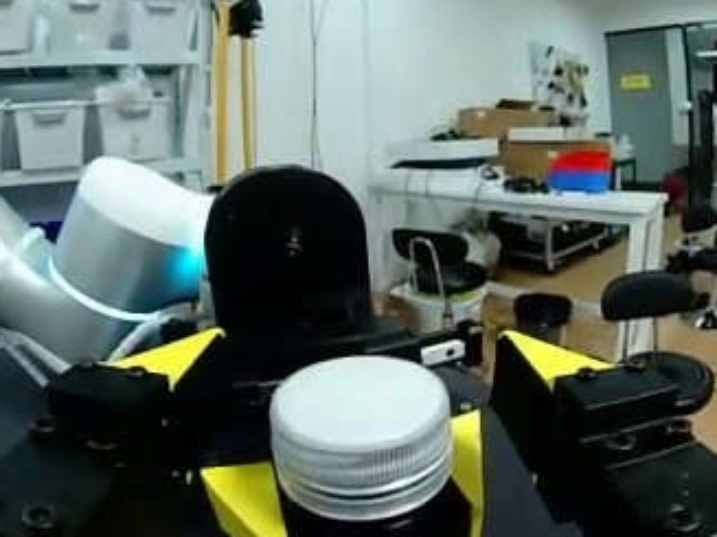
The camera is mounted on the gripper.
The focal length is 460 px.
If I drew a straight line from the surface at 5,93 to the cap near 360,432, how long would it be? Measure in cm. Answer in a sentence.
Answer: The direct distance between the surface at 5,93 and the cap near 360,432 works out to 200.8 cm.
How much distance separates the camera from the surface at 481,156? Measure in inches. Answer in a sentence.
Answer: The surface at 481,156 appears at a camera distance of 83.1 in.
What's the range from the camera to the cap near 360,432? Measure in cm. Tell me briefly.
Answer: The cap near 360,432 sits 8.0 cm from the camera.
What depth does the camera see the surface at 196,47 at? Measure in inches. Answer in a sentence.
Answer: The surface at 196,47 has a depth from the camera of 60.0 in.
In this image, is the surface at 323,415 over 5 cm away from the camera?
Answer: yes
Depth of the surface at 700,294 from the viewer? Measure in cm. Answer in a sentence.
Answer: In camera coordinates, the surface at 700,294 has a depth of 207.3 cm.
